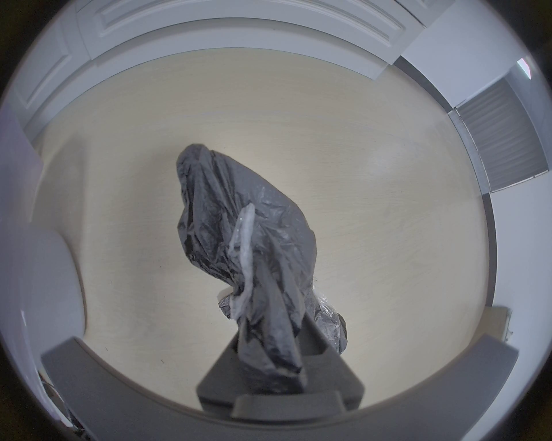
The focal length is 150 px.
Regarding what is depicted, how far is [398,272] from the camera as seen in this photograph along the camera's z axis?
19.1 cm

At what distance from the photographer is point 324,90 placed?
233 mm

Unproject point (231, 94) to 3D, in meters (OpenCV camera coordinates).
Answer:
(-0.070, -0.195, 0.183)

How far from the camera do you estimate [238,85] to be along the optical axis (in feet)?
0.620

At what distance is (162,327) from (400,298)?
1.096 ft

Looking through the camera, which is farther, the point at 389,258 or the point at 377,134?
the point at 377,134

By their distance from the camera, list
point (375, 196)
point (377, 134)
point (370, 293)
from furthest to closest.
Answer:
point (377, 134) > point (375, 196) > point (370, 293)

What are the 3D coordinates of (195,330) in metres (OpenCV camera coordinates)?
(-0.085, 0.114, 0.122)

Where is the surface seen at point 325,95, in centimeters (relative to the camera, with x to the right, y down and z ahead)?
(9.5, -24.2, 22.9)

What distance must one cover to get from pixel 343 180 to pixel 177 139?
22.9 cm

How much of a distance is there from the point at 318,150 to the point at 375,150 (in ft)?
0.432

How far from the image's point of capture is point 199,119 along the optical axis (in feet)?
0.541

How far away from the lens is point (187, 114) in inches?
6.39

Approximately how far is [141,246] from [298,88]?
341mm

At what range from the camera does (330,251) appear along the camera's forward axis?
0.559 ft

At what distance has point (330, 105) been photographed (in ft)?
0.736

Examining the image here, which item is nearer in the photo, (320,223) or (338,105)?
(320,223)

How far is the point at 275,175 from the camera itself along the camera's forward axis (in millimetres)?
173

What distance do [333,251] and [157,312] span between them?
0.211 metres

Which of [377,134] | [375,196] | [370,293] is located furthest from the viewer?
[377,134]

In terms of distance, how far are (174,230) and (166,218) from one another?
0.018 metres

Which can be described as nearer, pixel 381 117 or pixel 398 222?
pixel 398 222

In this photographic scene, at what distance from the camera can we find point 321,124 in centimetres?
20.7
